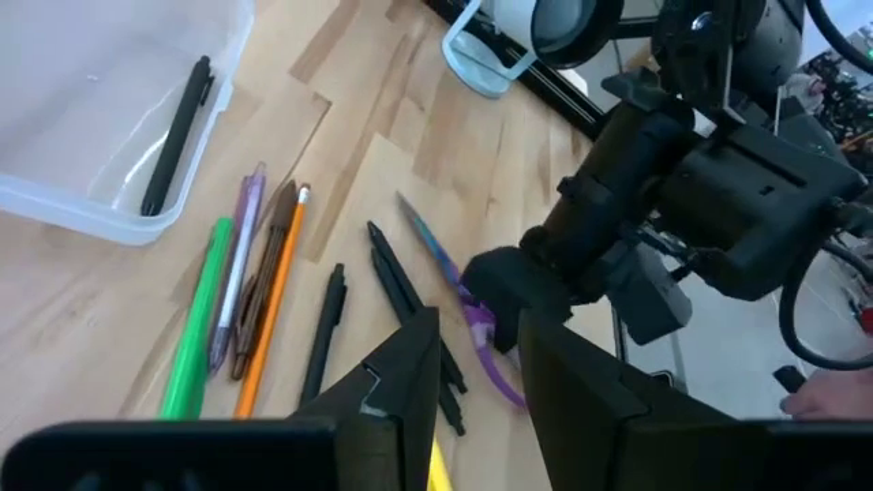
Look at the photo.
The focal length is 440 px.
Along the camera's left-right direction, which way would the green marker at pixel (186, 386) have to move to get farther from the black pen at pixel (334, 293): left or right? left
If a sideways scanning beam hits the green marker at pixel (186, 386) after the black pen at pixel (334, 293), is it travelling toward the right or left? left
